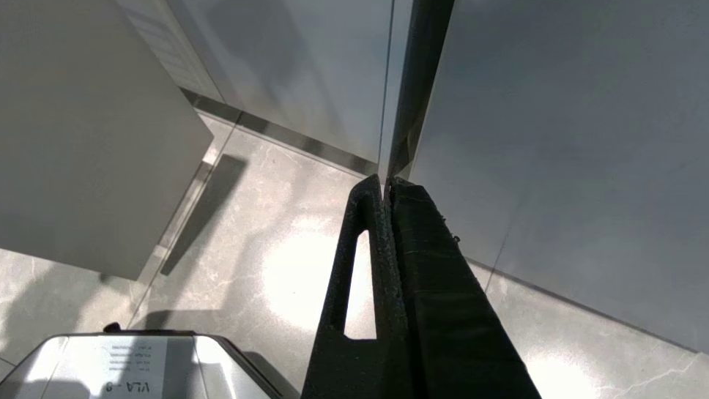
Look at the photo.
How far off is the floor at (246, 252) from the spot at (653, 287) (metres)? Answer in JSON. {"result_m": 0.645}
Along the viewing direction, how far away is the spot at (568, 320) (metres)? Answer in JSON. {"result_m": 0.824}
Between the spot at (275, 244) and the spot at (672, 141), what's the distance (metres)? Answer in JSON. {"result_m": 0.670}
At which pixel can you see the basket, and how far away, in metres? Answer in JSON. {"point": null, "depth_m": null}
